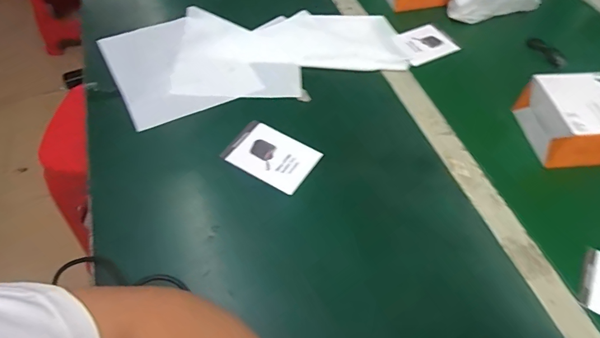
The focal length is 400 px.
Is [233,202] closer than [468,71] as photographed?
Yes

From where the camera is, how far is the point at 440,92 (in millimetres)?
668

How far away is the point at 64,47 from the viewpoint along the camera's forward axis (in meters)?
1.723

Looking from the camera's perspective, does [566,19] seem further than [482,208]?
Yes

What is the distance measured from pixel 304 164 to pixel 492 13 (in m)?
0.458

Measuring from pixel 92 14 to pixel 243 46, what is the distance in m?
0.841

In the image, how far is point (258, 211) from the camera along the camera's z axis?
1.409 ft

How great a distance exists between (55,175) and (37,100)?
1.011 m

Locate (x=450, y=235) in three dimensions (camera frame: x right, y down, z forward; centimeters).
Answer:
(16.0, 7.0, 42.3)

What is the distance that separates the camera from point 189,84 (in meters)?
0.530

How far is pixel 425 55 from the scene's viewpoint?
2.012 feet

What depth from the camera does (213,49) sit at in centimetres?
57.3

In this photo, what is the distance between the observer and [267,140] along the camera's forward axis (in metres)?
0.489

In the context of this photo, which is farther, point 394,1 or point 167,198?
point 394,1

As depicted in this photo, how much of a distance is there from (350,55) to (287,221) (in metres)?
0.294

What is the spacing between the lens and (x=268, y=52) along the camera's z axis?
1.899 ft

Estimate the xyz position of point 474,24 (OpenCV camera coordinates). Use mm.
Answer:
(289, -239, 661)

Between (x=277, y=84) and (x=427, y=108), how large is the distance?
0.673ft

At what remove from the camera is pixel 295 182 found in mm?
455

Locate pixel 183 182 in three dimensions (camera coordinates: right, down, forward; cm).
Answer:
(-12.8, 1.5, 43.9)

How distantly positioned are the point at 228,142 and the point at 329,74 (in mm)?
186

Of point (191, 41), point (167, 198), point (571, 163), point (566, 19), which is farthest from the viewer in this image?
point (566, 19)

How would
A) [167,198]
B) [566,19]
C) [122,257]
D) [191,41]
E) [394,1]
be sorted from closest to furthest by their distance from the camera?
[122,257]
[167,198]
[191,41]
[394,1]
[566,19]
